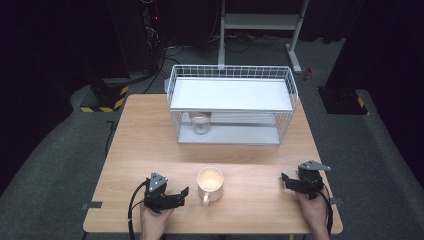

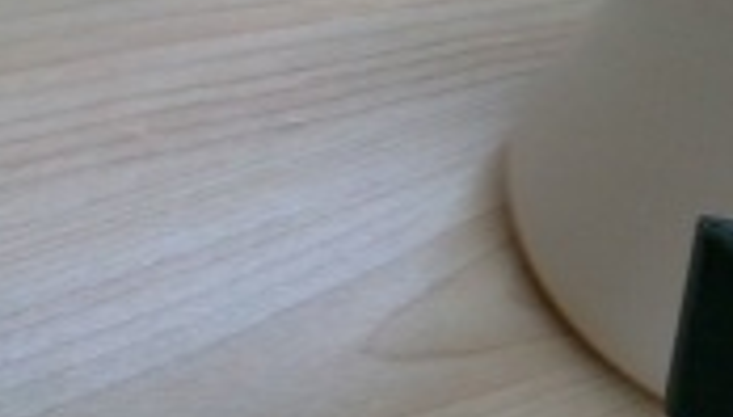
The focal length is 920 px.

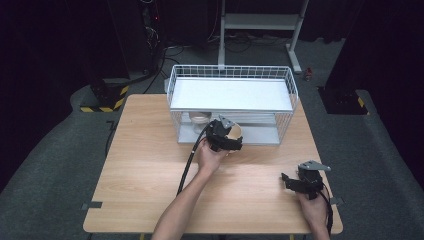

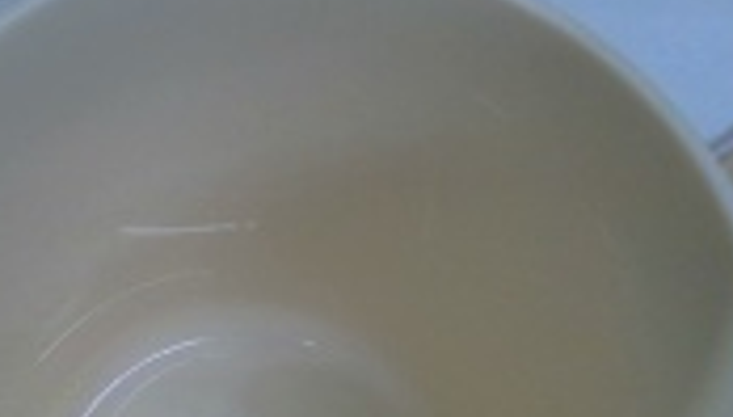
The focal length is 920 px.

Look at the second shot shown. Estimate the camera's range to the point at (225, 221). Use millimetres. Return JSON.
{"value_mm": 159}
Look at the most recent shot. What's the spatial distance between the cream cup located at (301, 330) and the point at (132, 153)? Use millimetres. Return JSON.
{"value_mm": 37}
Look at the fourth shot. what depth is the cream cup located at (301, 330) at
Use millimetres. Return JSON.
{"value_mm": 124}
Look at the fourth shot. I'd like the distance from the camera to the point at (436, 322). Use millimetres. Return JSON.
{"value_mm": 114}
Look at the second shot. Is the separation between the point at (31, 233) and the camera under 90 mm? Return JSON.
{"value": false}
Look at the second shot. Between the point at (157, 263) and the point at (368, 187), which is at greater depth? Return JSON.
{"value": "point at (368, 187)"}
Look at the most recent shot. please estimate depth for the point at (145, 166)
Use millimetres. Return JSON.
{"value_mm": 102}
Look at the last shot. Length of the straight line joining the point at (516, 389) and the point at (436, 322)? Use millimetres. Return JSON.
{"value_mm": 14}
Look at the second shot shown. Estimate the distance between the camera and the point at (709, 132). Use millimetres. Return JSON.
{"value_mm": 132}
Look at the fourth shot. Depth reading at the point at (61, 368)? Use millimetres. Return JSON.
{"value_mm": 107}
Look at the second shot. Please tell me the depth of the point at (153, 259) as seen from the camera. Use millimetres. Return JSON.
{"value_mm": 150}
